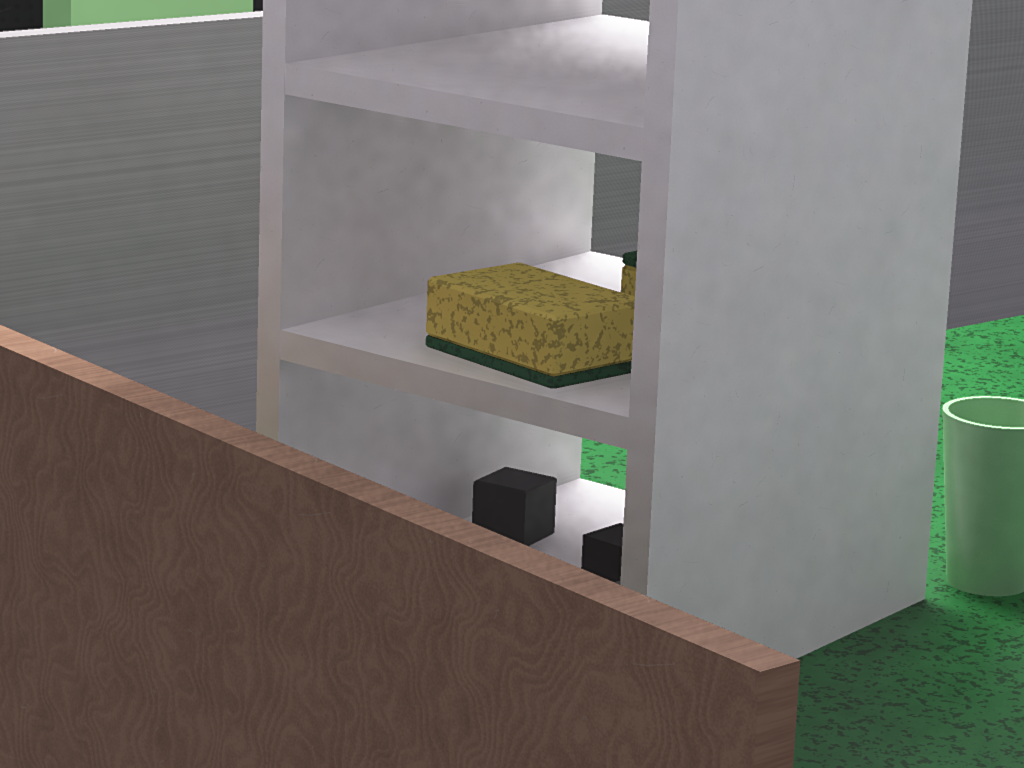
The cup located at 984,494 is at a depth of 5.4ft.
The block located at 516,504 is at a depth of 5.4ft.
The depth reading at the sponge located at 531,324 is 4.8ft.
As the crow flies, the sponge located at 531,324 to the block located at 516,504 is 0.7ft.
